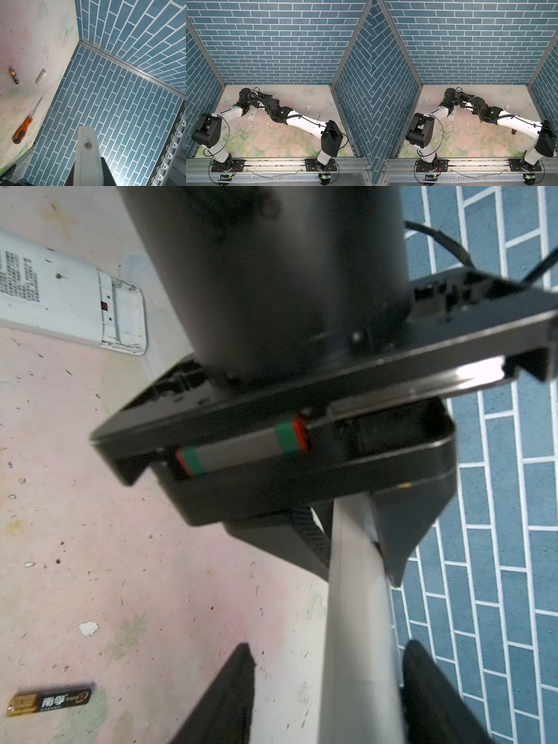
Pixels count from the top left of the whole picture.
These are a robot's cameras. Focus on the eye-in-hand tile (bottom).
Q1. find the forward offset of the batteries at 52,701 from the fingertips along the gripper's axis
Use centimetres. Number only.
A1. 6.5

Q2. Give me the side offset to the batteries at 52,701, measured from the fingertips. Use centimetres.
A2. 18.1 left

